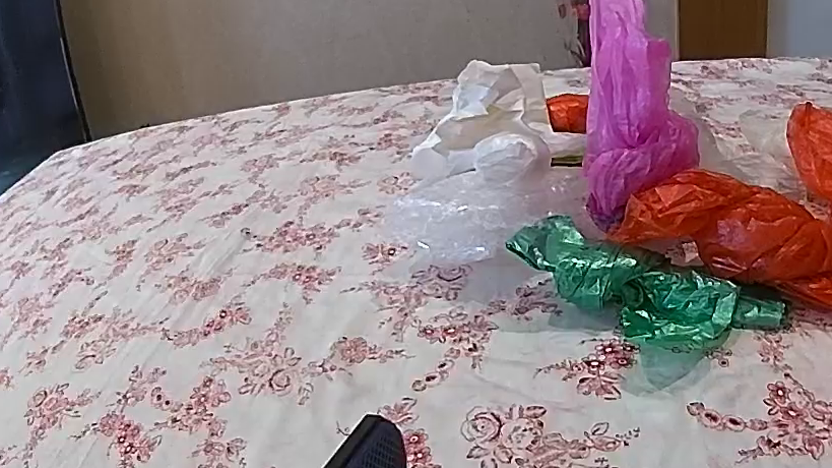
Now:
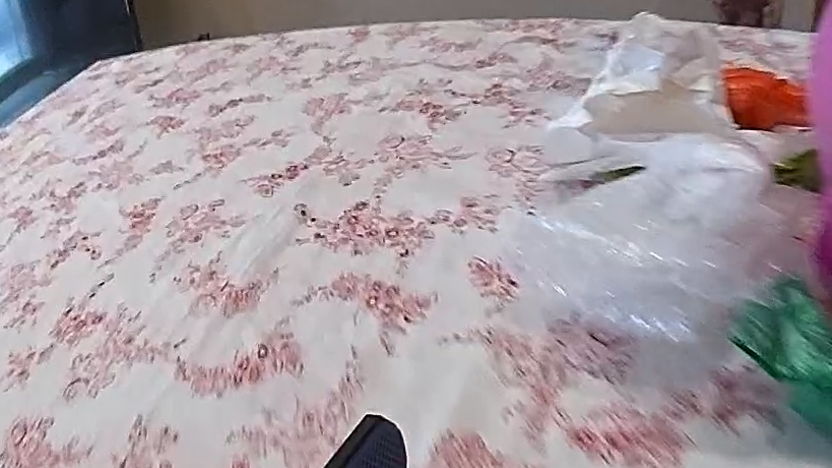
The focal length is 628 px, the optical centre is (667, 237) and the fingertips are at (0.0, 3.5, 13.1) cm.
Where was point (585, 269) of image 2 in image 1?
[424, 224]
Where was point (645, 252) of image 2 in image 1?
[458, 207]
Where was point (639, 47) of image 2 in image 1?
[471, 85]
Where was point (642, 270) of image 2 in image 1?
[457, 218]
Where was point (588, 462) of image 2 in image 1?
[430, 343]
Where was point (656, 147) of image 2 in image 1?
[476, 148]
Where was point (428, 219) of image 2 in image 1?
[335, 225]
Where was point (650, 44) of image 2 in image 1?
[478, 82]
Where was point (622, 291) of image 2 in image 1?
[447, 235]
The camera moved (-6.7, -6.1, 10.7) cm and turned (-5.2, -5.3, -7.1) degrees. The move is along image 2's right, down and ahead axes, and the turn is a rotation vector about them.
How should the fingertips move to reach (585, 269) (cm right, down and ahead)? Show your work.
Match in image 1: (424, 224)
Lens distortion: small
Corrected for the turn = (424, 224) rotated by (5.2, 5.3, 7.1) degrees = (494, 142)
Shift in y = 142 - 269 = -127 px
Pixels from centre = 142 - 237 = -95 px
Depth = (focal length · move down - pixels from centre · move ahead) / shift = (628 · (-6.1) - (-95) · 10.7) / (-127) = (-3830.8 - (-1016.5)) / (-127) = -2814.3 / (-127) = 22.2 cm
Right of the camera = (x - centre x) · depth / focal length = (585 - 667) · 22.2 / 628 = -2.9 cm
Down from the camera = (y - centre y) · depth / focal length = (269 - 237) · 22.2 / 628 = 1.1 cm
From the fingertips = (right, down, depth) - fingertips = (-2.9, 1.1, 22.2) - (0.0, 3.5, 13.1) = (-2.9, -2.4, 9.1) cm
Between the fingers? no
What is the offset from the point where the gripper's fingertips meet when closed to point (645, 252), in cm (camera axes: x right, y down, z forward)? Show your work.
Match in image 1: (458, 207)
Lens distortion: small
Corrected for the turn = (458, 207) rotated by (5.2, 5.3, 7.1) degrees = (528, 129)
Shift in y = 129 - 252 = -123 px
Pixels from centre = 129 - 237 = -108 px
Depth = (focal length · move down - pixels from centre · move ahead) / shift = (628 · (-6.1) - (-108) · 10.7) / (-123) = (-3830.8 - (-1155.6)) / (-123) = -2675.2 / (-123) = 21.7 cm
Right of the camera = (x - centre x) · depth / focal length = (645 - 667) · 21.7 / 628 = -0.8 cm
Down from the camera = (y - centre y) · depth / focal length = (252 - 237) · 21.7 / 628 = 0.5 cm
From the fingertips = (right, down, depth) - fingertips = (-0.8, 0.5, 21.7) - (0.0, 3.5, 13.1) = (-0.8, -3.0, 8.6) cm
Between the fingers? no
